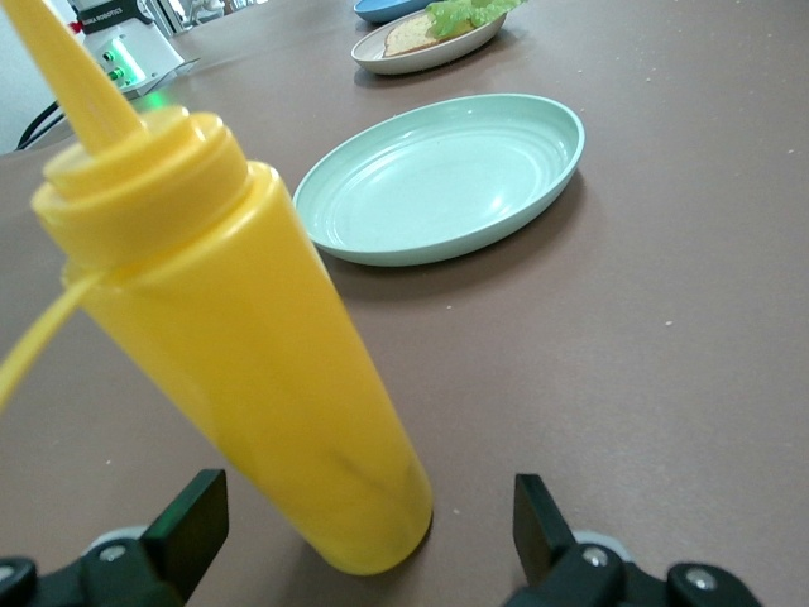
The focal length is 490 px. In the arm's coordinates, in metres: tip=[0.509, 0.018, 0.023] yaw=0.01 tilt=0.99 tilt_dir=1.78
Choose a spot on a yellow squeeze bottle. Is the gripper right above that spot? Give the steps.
Yellow squeeze bottle: at (211, 290)
Spot straight below the gripper: (375, 483)
Gap right in the image ≈ 0.007 m (measured in the arm's xy plane; from this camera angle, the point appears left of the landing spot)
Gap up in the image ≈ -0.017 m (measured in the arm's xy plane; from this camera angle, the point appears above the landing spot)
Image right, in the arm's axes = (cos(yaw), sin(yaw)) = (cos(0.01), sin(0.01)) = (1.000, 0.010)
Image up, in the arm's axes = (-sin(yaw), cos(yaw)) = (-0.010, 1.000)
Move = gap right · image right + gap up · image up = 0.007 · (1.000, 0.010) + (-0.017) · (-0.010, 1.000) = (0.007, -0.017) m
Target = tip + move = (0.509, 0.018) + (0.007, -0.017) = (0.516, 0.001) m
Distance to move = √(0.007² + (-0.017)²) = 0.018 m
Lined up (within 0.02 m)? 0.018 < 0.02, so yes
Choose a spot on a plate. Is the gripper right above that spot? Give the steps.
Plate: at (434, 183)
Spot straight below the gripper: (375, 483)
Gap right in the image ≈ 0.029 m
Gap up in the image ≈ 0.229 m
Image right, in the arm's axes = (cos(yaw), sin(yaw)) = (cos(0.01), sin(0.01)) = (1.000, 0.010)
Image up, in the arm's axes = (-sin(yaw), cos(yaw)) = (-0.010, 1.000)
Move = gap right · image right + gap up · image up = 0.029 · (1.000, 0.010) + 0.229 · (-0.010, 1.000) = (0.027, 0.229) m
Target = tip + move = (0.509, 0.018) + (0.027, 0.229) = (0.536, 0.247) m
Distance to move = √(0.027² + 0.229²) = 0.231 m
Lined up (within 0.02 m)? 0.231 ≥ 0.02, so no
